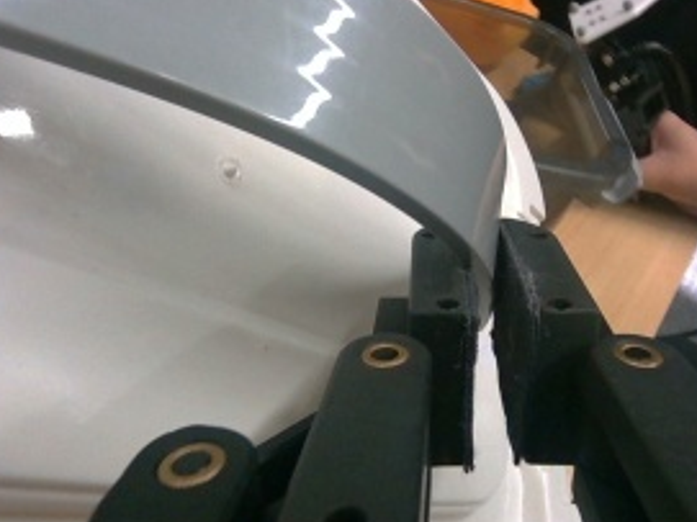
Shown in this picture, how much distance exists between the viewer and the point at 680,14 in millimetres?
1098

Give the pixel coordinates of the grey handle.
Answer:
[268,57]

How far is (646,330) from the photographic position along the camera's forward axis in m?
0.34

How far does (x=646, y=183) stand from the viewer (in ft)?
1.30

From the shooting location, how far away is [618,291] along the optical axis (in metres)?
0.36

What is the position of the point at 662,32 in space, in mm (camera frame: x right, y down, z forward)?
(690, -507, 1135)

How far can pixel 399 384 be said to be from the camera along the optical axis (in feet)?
0.22

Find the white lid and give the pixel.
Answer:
[75, 327]

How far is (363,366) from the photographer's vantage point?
7.0 centimetres

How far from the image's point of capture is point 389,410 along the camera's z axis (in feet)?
0.20

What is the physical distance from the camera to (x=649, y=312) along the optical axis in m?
0.35

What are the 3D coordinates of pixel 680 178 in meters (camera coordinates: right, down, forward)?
(0.247, -0.062, 0.385)
